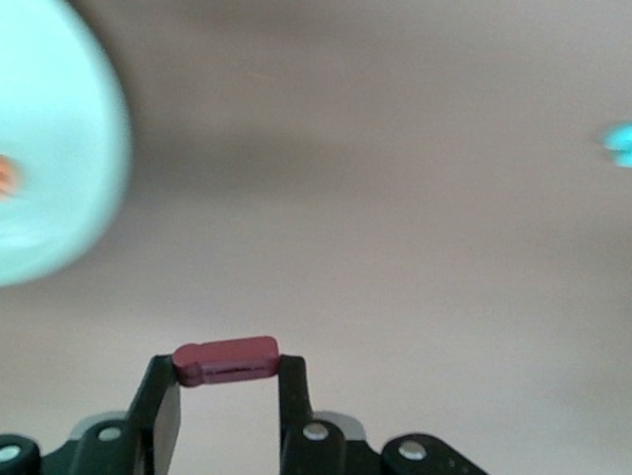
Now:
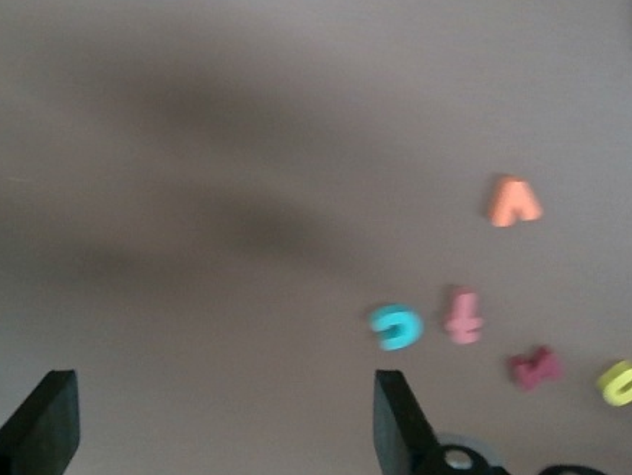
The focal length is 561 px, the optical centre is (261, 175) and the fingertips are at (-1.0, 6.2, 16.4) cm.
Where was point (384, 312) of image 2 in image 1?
[617, 129]
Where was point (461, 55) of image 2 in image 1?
out of view
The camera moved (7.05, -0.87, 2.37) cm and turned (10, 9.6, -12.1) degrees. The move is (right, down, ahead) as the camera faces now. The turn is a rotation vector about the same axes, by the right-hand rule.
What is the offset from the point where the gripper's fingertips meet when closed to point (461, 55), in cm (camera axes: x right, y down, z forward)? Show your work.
Same point in image 1: out of view, so can't triangulate
Estimated depth ≈ 25.8 cm
Right of the camera = (x - centre x) × depth / focal length = (461 - 261) × 25.8 / 561 = 9.2 cm
Down from the camera = (y - centre y) × depth / focal length = (55 - 175) × 25.8 / 561 = -5.5 cm
Offset = (right, down, depth) - fingertips = (9.2, -5.5, 25.8) - (-1.0, 6.2, 16.4) = (10.2, -11.7, 9.4) cm
Would the fingertips close on that exact spot? no
